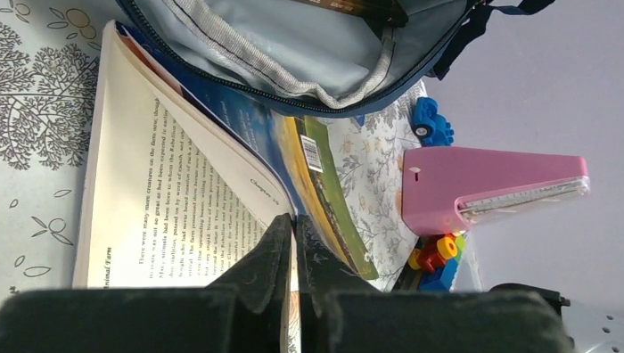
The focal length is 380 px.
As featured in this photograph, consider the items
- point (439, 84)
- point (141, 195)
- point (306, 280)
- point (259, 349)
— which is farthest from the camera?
point (439, 84)

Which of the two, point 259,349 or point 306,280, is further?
point 306,280

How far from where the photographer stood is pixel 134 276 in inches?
7.64

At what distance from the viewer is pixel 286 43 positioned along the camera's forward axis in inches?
8.15

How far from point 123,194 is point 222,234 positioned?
0.07 m

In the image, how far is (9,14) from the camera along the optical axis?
16.5 cm

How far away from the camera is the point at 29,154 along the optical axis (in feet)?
0.54

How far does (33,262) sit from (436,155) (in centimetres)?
45.4

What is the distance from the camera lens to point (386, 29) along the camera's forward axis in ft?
0.86

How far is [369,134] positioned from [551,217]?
43.9 centimetres

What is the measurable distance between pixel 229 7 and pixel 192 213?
11.7 cm

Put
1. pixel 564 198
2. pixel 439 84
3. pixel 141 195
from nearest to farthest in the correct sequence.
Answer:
pixel 141 195, pixel 564 198, pixel 439 84

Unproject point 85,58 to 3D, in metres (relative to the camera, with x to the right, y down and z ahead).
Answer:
(-0.117, -0.061, 0.191)

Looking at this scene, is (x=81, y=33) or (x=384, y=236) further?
(x=384, y=236)

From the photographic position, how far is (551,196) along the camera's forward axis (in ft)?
1.46

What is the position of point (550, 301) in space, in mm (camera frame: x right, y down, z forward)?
(255, 134, 414)

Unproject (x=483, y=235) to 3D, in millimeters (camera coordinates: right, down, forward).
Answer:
(333, 115, 753)

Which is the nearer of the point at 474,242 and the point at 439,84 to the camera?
the point at 439,84

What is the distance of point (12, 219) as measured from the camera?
156 millimetres

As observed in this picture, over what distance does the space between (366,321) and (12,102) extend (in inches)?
7.60

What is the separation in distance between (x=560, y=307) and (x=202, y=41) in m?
0.44

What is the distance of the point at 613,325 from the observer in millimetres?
386

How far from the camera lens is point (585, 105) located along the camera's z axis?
0.59 metres
